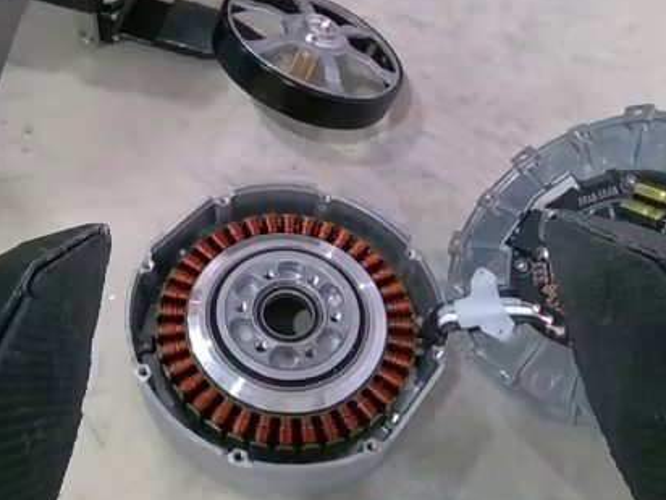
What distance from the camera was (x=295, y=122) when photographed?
10.52 inches

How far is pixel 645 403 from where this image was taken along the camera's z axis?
0.081 m

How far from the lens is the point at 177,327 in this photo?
0.620ft

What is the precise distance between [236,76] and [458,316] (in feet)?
0.440

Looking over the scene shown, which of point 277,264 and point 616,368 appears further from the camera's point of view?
point 277,264

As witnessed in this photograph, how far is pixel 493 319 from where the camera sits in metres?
0.180

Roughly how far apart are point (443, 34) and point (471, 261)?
0.520 ft

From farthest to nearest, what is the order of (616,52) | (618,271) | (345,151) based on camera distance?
(616,52) → (345,151) → (618,271)

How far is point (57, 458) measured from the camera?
0.257 ft

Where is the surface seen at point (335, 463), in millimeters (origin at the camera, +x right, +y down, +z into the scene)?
(0, 54, 167)

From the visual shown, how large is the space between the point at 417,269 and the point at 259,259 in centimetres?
5.0

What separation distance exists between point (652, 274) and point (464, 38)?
0.255 m

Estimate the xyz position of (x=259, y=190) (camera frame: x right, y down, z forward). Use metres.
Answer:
(-0.025, -0.021, 0.214)

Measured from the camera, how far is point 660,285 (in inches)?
3.07

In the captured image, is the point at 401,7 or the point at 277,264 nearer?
the point at 277,264

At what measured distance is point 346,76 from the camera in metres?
0.265

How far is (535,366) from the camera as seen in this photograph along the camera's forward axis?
167mm

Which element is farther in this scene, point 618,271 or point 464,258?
point 464,258

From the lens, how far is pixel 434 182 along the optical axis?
0.253m

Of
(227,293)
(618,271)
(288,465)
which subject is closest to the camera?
(618,271)

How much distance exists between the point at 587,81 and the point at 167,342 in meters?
0.224

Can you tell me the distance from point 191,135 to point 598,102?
180mm

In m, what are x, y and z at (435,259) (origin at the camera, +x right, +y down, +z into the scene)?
(0.036, 0.003, 0.233)
